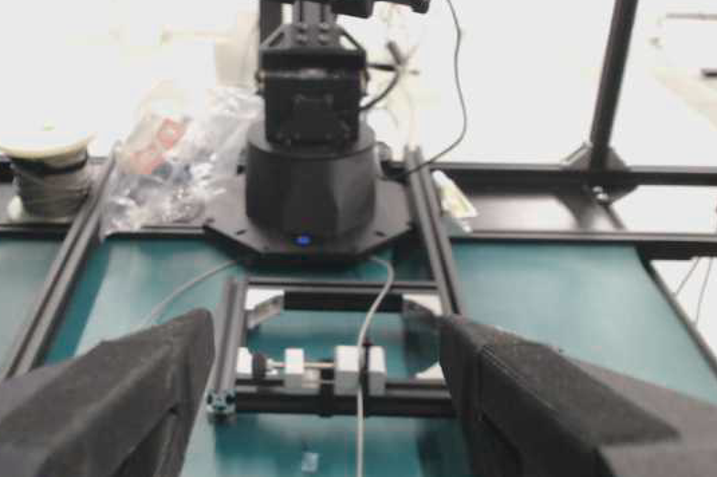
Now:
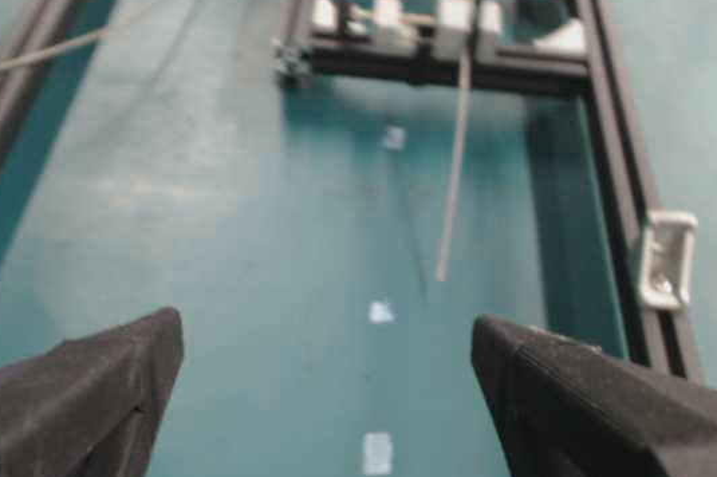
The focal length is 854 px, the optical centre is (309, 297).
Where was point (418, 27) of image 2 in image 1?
[321, 371]
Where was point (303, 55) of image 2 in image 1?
[229, 399]
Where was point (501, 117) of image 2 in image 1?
[398, 437]
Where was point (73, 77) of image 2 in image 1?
hidden
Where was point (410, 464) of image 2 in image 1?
out of view
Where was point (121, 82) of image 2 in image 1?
hidden
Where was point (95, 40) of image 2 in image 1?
hidden
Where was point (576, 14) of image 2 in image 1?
hidden
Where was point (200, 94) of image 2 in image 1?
hidden
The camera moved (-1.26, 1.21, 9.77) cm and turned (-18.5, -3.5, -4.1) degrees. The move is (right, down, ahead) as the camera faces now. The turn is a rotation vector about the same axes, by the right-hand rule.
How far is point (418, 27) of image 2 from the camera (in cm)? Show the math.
Same point in image 1: (321, 371)
Lens distortion: small
Corrected for the turn = (321, 371) rotated by (18.5, 3.5, 4.1) degrees = (379, 94)
Disparity in y = 94 − 27 = 67 px
Pixels from centre = 94 − 297 = -203 px
Depth = (focal length × move down − pixels from centre × move ahead) / disparity = (854 × 1.21 − (-203) × 9.77) / 67 = (1033.34 − (-1983.31)) / 67 = 3016.65 / 67 = 45.0 cm
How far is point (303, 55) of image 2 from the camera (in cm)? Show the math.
Same point in image 1: (229, 399)
Lens distortion: small
Corrected for the turn = (229, 399) rotated by (18.5, 3.5, 4.1) degrees = (284, 116)
Disparity in y = 116 − 55 = 61 px
Pixels from centre = 116 − 297 = -181 px
Depth = (focal length × move down − pixels from centre × move ahead) / disparity = (854 × 1.21 − (-181) × 9.77) / 61 = (1033.34 − (-1768.37)) / 61 = 2801.71 / 61 = 45.9 cm
